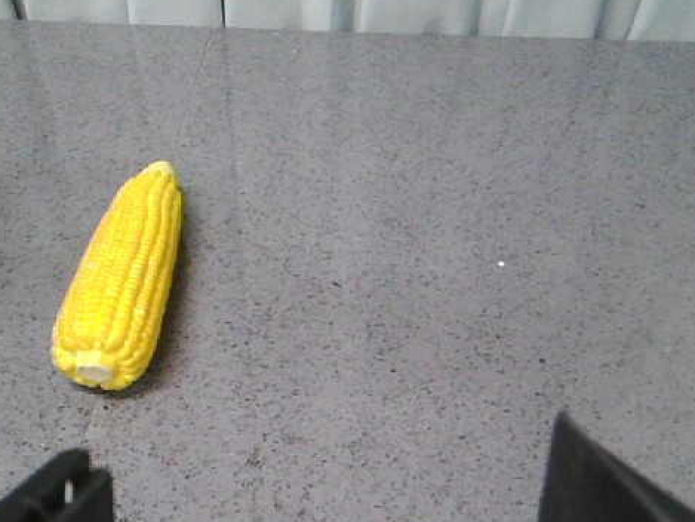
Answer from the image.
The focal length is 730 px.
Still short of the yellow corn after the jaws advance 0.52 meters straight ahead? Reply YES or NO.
NO.
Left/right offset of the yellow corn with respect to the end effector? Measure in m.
0.103 meters left.
